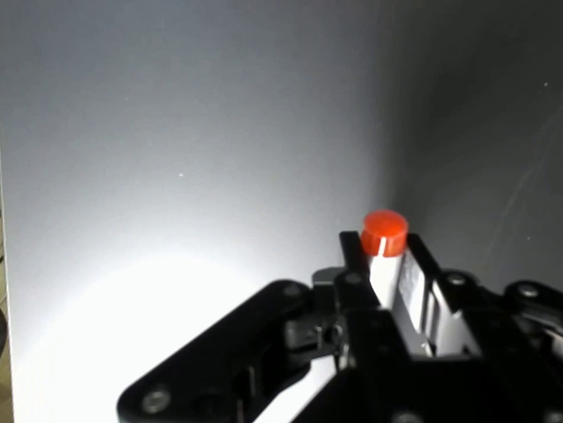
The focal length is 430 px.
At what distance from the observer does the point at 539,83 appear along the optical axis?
0.580ft

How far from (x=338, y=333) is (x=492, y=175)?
12.0 cm

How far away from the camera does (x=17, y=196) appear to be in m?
0.216

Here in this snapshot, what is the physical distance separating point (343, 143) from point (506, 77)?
0.074 meters

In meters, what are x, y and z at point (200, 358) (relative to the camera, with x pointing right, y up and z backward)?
(-0.018, -0.032, -0.094)

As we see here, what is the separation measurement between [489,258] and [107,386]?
0.749ft

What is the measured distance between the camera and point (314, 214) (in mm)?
209

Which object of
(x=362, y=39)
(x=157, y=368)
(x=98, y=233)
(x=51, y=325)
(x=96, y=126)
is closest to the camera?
(x=157, y=368)

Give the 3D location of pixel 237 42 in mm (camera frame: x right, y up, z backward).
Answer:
(-18, 70, -181)

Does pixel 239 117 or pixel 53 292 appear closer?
pixel 239 117

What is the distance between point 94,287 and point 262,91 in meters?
0.137

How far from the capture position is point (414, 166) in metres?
0.195

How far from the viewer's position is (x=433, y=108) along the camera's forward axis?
0.185m

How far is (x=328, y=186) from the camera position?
202mm

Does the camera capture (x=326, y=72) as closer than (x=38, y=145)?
Yes

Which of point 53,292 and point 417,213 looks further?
point 53,292

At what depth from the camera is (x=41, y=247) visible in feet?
0.744

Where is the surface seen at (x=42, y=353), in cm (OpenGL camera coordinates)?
(-13.7, -8.1, -25.5)

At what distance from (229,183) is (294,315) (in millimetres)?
106

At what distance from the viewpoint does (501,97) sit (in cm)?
18.0

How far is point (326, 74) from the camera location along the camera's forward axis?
183 mm

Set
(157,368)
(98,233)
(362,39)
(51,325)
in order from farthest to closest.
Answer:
1. (51,325)
2. (98,233)
3. (362,39)
4. (157,368)
